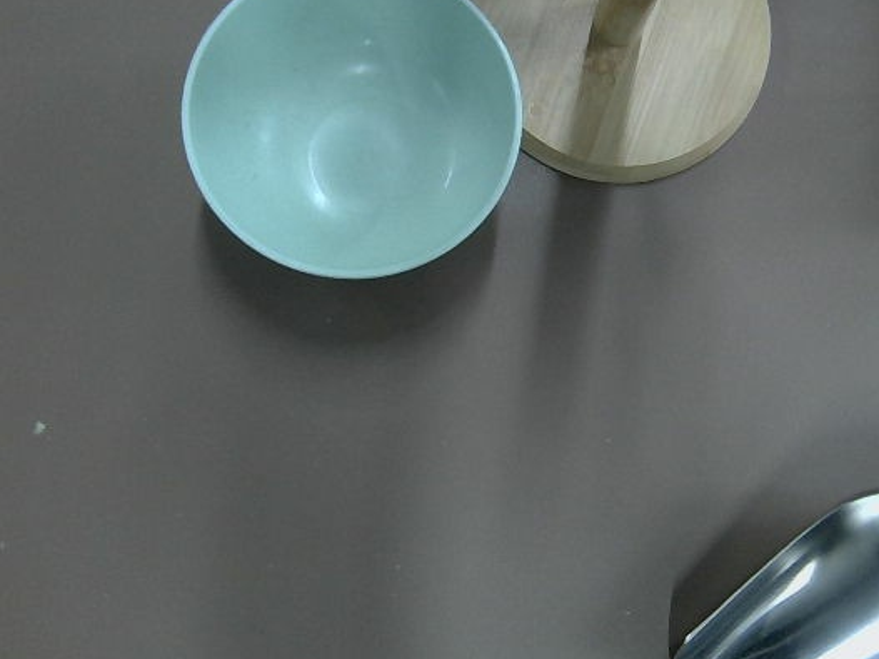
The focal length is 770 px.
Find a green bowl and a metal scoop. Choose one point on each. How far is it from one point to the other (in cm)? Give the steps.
Green bowl: pixel (349, 109), depth ≈ 35.7 cm
Metal scoop: pixel (858, 611), depth ≈ 33.4 cm
Gap across the image ≈ 31.8 cm
Depth gap = 35.7 − 33.4 = 2.3 cm
Straight-line distance = √(gap across the image² + depth gap²) = √(31.8² + 2.3²) = 31.9 cm
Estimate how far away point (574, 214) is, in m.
0.37
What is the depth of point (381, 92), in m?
0.36
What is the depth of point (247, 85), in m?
0.33
